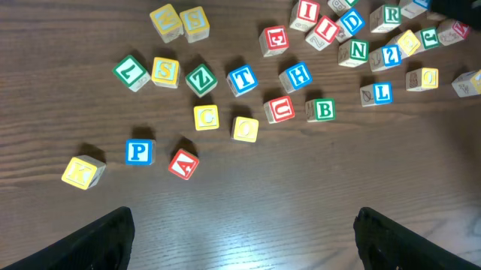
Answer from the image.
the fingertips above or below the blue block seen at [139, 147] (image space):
below
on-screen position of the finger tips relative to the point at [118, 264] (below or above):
above
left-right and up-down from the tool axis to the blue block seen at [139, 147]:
left: 12.5 cm, down: 7.2 cm
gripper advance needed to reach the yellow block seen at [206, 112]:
22.1 cm
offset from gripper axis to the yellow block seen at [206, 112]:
left: 4.6 cm, down: 3.9 cm
